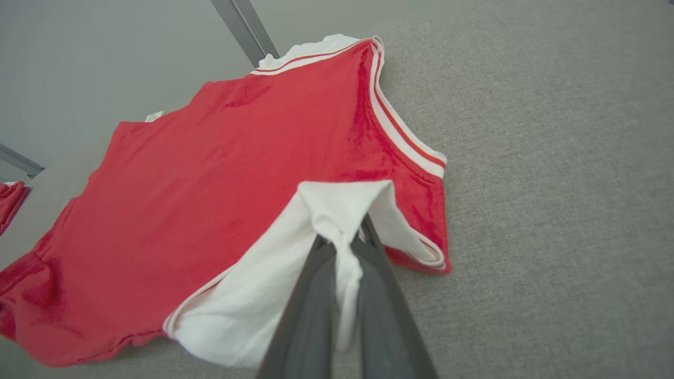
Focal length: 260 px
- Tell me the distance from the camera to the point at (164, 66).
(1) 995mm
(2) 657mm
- 2
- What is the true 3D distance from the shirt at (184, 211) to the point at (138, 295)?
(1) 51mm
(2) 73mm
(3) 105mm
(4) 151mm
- 2
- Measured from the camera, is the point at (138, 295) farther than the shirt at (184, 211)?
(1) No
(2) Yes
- 1
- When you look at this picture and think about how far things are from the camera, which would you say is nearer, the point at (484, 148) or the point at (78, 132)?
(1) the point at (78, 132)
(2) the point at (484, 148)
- 2
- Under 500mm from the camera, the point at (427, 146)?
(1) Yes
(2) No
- 1
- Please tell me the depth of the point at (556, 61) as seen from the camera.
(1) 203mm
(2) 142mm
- 1
